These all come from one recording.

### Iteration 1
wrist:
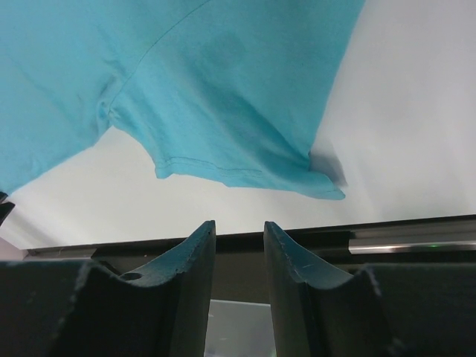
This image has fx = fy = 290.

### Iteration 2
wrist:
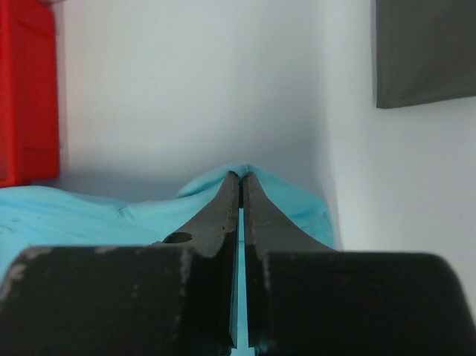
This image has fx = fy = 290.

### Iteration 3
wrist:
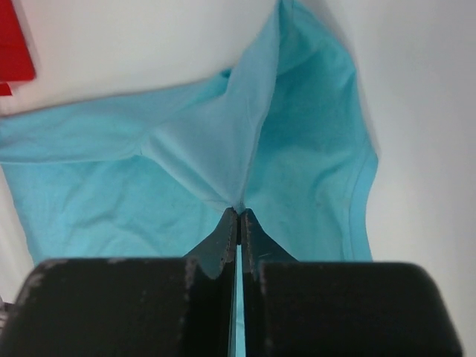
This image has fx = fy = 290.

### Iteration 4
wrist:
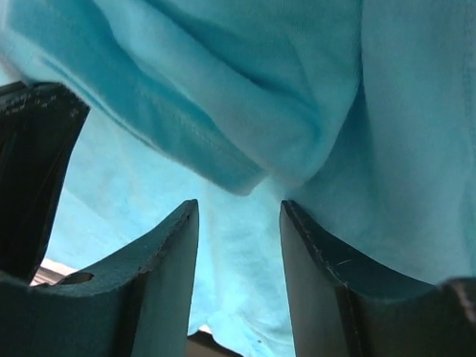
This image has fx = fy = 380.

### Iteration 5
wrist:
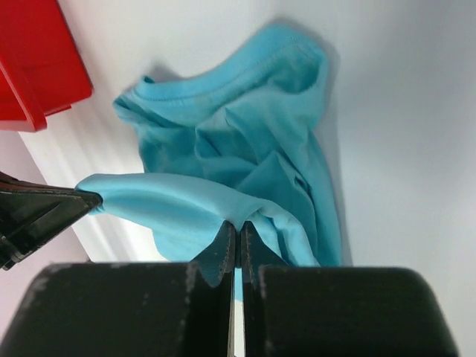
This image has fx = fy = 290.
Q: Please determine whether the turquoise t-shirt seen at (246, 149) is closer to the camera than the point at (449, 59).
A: No
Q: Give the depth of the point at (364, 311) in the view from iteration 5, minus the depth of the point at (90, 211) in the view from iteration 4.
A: -0.274 metres
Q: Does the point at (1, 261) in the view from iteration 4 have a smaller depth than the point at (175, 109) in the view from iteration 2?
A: Yes
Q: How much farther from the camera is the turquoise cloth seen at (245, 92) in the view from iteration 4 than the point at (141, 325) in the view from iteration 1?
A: 0.059 metres
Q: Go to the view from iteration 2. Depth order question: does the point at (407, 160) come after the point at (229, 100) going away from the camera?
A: No
